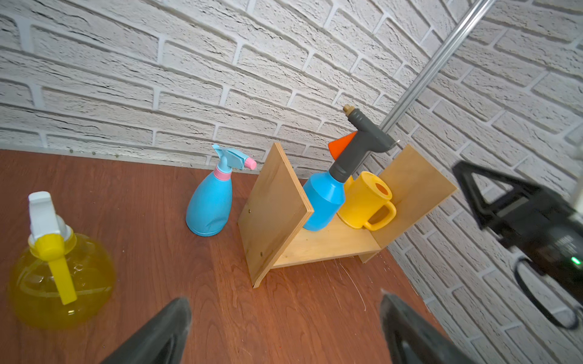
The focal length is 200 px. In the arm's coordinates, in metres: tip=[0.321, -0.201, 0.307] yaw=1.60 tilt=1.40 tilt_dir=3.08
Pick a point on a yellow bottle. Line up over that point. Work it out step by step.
Yellow bottle: at (61, 283)
Going straight down, the gripper lands: below the picture
Error right in the picture ≈ -0.147 m
Error up in the picture ≈ 0.050 m
Picture right, in the arm's axes = (cos(yaw), sin(yaw)) = (cos(1.60), sin(1.60)) = (-0.029, 1.000)
Picture up, in the arm's axes = (-sin(yaw), cos(yaw)) = (-1.000, -0.029)
Move = error right × picture right + error up × picture up = -0.147 × (-0.029, 1.000) + 0.050 × (-1.000, -0.029) = (-0.046, -0.148) m
Target = tip + move = (0.321, -0.201) + (-0.046, -0.148) = (0.275, -0.349) m
Distance to move = √((-0.046)² + (-0.148)²) = 0.155 m
Lined up to begin with (within 0.02 m)? 0.155 ≥ 0.02, so no
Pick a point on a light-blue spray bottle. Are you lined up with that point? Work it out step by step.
Light-blue spray bottle: at (209, 206)
Going straight down, the gripper lands: below the picture
Error right in the picture ≈ -0.058 m
Error up in the picture ≈ 0.239 m
Picture right, in the arm's axes = (cos(yaw), sin(yaw)) = (cos(1.60), sin(1.60)) = (-0.029, 1.000)
Picture up, in the arm's axes = (-sin(yaw), cos(yaw)) = (-1.000, -0.029)
Move = error right × picture right + error up × picture up = -0.058 × (-0.029, 1.000) + 0.239 × (-1.000, -0.029) = (-0.237, -0.065) m
Target = tip + move = (0.321, -0.201) + (-0.237, -0.065) = (0.084, -0.266) m
Distance to move = √((-0.237)² + (-0.065)²) = 0.246 m
Lined up (within 0.02 m)? 0.246 ≥ 0.02, so no
